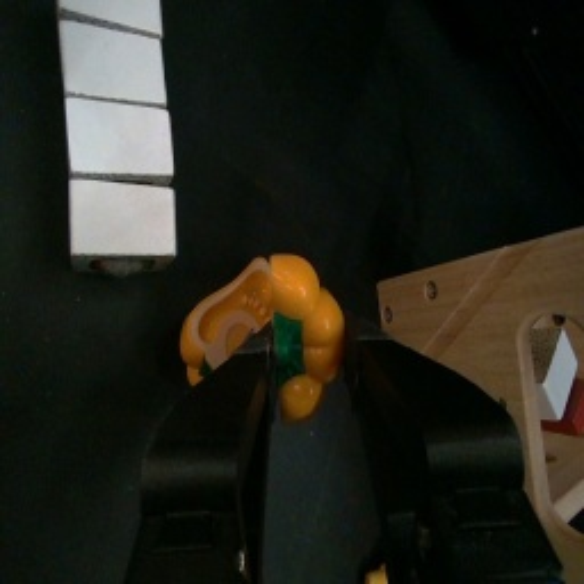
the surface at <211, 402> distance from viewpoint - 0.086 m
the surface at <461, 480> observed depth - 0.071 m
the surface at <331, 414> depth - 0.220 m
the surface at <96, 65> vs the surface at <92, 272> nearer camera - the surface at <96, 65>
sensor-to-surface at <539, 487> distance - 0.173 m
the surface at <208, 201> depth estimate - 0.197 m
